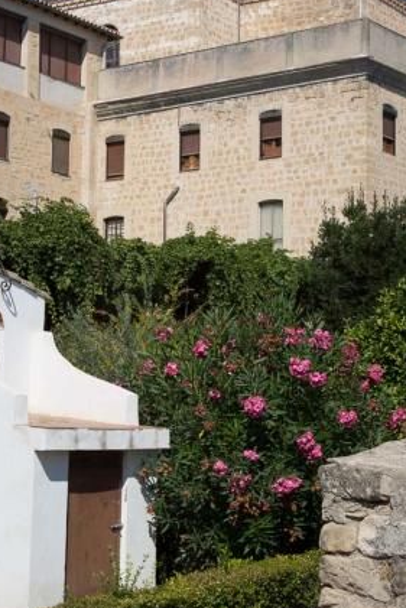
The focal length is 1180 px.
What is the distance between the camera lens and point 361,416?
10.4 meters

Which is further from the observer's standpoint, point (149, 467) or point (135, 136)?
point (135, 136)

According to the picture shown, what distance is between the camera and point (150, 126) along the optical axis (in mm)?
31476

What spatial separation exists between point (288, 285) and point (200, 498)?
531 inches

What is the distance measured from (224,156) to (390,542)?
24031mm

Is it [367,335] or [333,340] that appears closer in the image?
[333,340]

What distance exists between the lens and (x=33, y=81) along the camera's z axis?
3020 centimetres

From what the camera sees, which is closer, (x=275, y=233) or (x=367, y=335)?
(x=367, y=335)

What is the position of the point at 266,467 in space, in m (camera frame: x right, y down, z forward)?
(0.53, 1.35, 9.87)

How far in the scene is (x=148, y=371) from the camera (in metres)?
11.0

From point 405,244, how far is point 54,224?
633 centimetres

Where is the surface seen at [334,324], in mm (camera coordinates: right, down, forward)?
(2266, 346, 20431)

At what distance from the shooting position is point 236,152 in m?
29.9

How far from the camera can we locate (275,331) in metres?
10.7

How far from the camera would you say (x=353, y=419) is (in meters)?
10.1

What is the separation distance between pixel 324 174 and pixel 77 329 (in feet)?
52.1

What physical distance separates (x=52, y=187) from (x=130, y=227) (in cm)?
235

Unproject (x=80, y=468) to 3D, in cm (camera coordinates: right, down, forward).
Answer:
(-99, 132, 960)

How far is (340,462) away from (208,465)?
9.86 feet

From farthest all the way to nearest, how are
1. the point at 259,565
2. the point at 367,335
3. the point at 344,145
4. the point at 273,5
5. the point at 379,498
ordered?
the point at 273,5 → the point at 344,145 → the point at 367,335 → the point at 259,565 → the point at 379,498

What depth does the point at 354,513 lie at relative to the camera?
6868 mm

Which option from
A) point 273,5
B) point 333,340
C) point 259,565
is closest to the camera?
point 259,565

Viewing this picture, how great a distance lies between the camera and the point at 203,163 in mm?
30510
